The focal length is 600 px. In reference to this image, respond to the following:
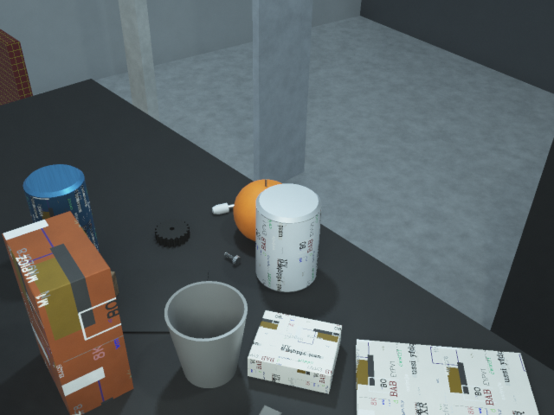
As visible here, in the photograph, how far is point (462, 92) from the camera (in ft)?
11.071

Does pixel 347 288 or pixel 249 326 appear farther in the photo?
pixel 347 288

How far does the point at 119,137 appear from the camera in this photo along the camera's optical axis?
99.5cm

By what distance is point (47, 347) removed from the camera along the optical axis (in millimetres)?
528

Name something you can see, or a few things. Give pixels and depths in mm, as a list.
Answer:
- can (287, 237): 650 mm
- cup (204, 321): 616 mm

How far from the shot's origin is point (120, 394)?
0.583 m

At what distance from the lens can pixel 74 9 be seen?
317.1 centimetres

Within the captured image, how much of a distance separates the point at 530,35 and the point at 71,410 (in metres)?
3.459

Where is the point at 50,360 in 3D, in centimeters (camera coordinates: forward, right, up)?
(54.1, -20.5, -13.8)

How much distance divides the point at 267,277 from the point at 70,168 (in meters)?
0.261

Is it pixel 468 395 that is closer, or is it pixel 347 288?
pixel 468 395

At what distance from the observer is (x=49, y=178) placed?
0.671 meters

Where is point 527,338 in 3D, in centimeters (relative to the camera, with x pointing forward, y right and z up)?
(165.3, 69.3, -36.3)

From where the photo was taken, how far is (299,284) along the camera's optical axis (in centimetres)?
69.5

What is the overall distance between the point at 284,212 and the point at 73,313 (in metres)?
0.247

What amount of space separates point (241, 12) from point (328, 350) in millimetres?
3502

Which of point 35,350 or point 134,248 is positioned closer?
point 35,350

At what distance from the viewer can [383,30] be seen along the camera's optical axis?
4176 mm
